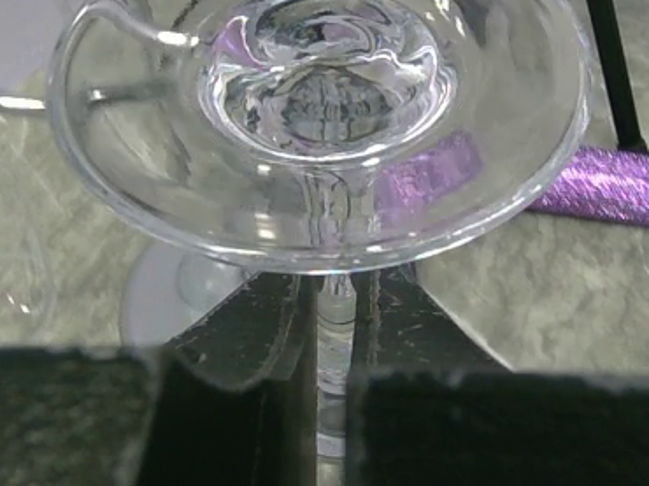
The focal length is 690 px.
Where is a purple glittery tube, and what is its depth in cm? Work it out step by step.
Pixel: (628, 188)
Endpoints: (606, 220), (617, 151)
Span in pixels = sqrt((617 - 606)^2 + (220 - 151)^2) = 70 px
Physical span ≈ 3.7 cm
Depth = focal length * physical span / span in pixels = 690 * 3.7 / 70 = 36.5 cm
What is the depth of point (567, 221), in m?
0.38
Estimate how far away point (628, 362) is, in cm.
31.5
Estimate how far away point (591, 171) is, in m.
0.36
